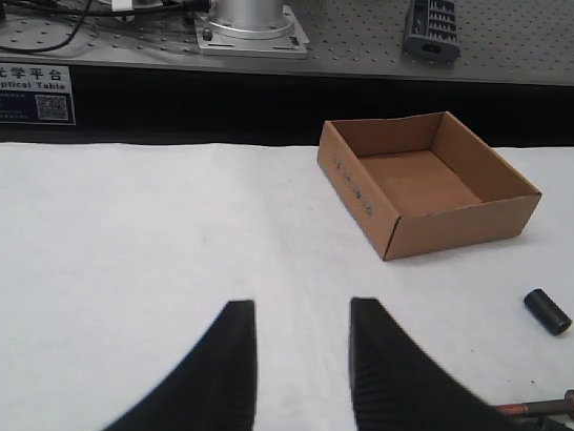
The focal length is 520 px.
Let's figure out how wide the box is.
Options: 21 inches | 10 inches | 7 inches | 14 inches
7 inches
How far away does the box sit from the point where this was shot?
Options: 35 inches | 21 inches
21 inches
